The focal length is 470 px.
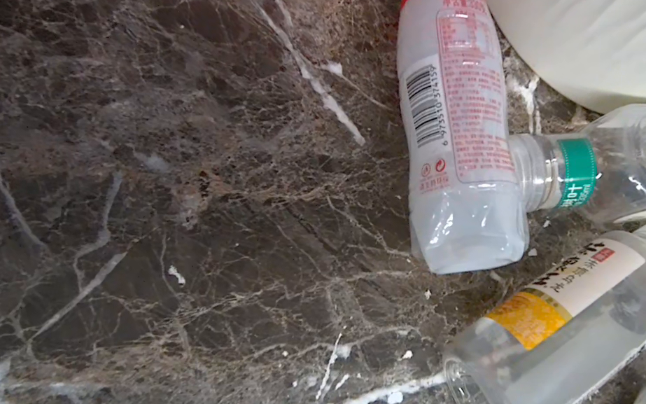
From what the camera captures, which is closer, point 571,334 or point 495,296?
point 571,334

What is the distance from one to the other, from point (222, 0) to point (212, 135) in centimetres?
6.8

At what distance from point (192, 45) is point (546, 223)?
0.705 feet

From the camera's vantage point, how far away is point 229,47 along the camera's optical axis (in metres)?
0.257

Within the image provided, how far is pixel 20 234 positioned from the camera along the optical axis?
8.99 inches

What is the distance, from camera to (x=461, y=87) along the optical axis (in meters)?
0.210

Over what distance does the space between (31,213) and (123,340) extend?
6.2cm

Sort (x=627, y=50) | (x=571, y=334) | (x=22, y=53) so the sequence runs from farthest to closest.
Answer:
(x=22, y=53)
(x=627, y=50)
(x=571, y=334)

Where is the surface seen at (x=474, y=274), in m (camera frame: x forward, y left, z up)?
(0.255, -0.086, -0.038)

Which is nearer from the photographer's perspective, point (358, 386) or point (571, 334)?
point (571, 334)

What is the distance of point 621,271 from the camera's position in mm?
209

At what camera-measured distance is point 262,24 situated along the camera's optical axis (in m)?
0.262

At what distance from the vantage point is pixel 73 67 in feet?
0.803

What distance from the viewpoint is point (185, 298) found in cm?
23.3

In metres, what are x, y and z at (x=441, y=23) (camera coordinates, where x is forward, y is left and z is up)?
(0.220, -0.058, 0.080)

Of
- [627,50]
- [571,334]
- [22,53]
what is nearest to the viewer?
[571,334]

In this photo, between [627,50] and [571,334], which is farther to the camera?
[627,50]

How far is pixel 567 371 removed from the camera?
7.56 inches

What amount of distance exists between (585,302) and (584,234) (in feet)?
0.268

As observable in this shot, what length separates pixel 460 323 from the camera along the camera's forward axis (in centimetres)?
24.9

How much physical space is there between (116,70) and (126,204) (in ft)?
0.195

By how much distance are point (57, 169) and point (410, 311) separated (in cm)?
17.1

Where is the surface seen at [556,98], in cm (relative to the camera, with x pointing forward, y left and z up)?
(28.3, -15.2, 6.4)
